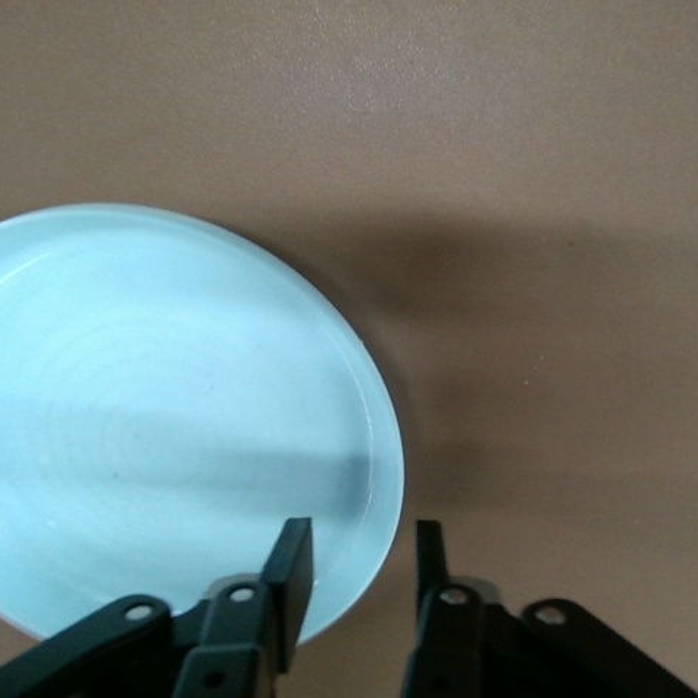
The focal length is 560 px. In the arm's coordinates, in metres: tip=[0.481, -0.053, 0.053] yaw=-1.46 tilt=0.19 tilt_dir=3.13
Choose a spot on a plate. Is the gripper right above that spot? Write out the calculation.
Plate: at (153, 396)
Going straight down, the gripper lands at: (376, 471)
Error right in the picture ≈ -0.081 m
Error up in the picture ≈ 0.028 m
Picture right, in the arm's axes = (cos(yaw), sin(yaw)) = (cos(-1.46), sin(-1.46)) = (0.111, -0.994)
Picture up, in the arm's axes = (-sin(yaw), cos(yaw)) = (0.994, 0.111)
Move = error right · picture right + error up · picture up = -0.081 · (0.111, -0.994) + 0.028 · (0.994, 0.111) = (0.019, 0.084) m
Goal = tip + move = (0.481, -0.053) + (0.019, 0.084) = (0.500, 0.031) m
Length of the move = √(0.019² + 0.084²) = 0.086 m
Lined up (within 0.02 m)? 0.086 ≥ 0.02, so no
